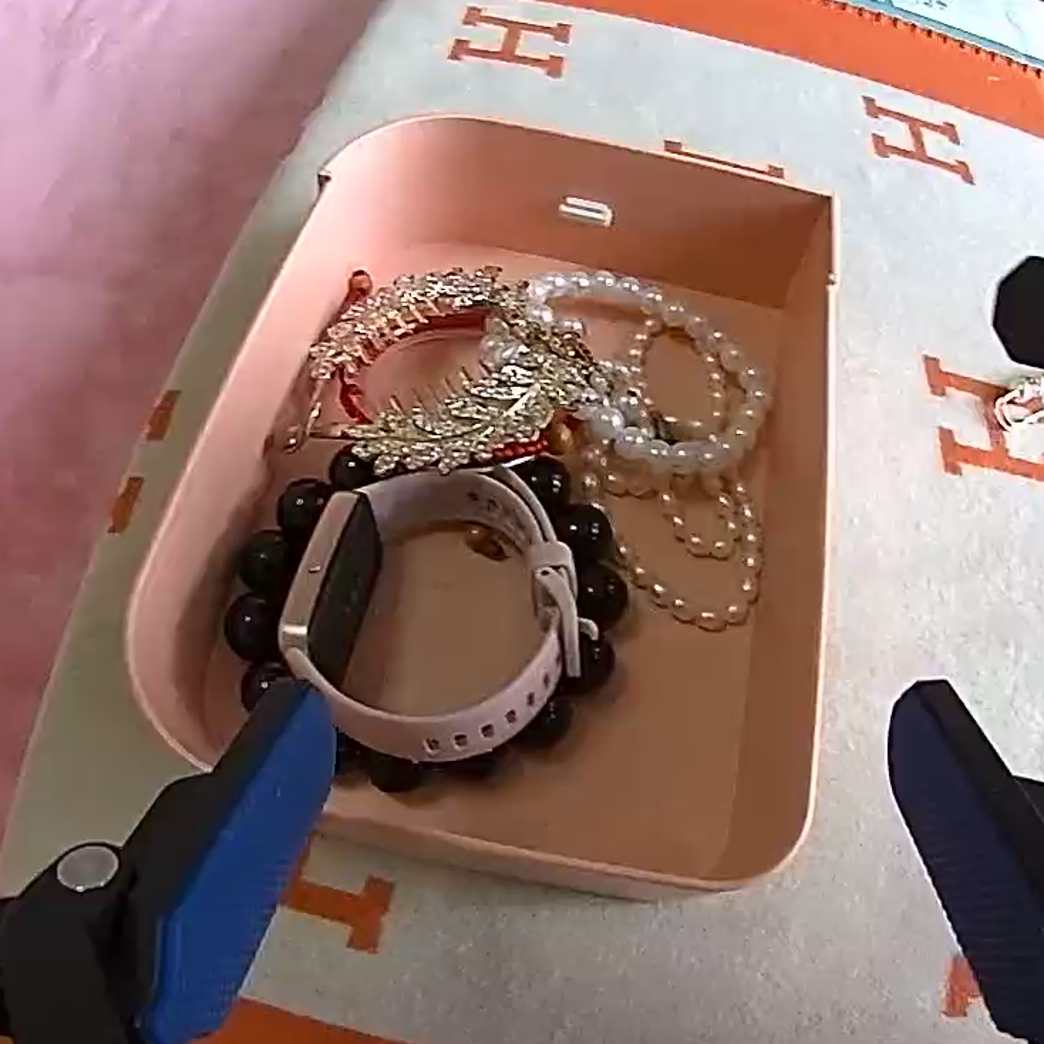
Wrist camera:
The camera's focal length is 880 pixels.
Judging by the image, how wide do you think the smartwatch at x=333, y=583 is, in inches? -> My estimate is 2.4 in.
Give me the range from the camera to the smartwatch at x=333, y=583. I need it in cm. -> Around 17.2 cm.
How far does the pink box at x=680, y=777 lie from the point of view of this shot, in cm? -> I'd estimate 18.7 cm.
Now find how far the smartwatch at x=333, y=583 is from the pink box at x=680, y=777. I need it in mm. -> Around 87 mm, point to point.
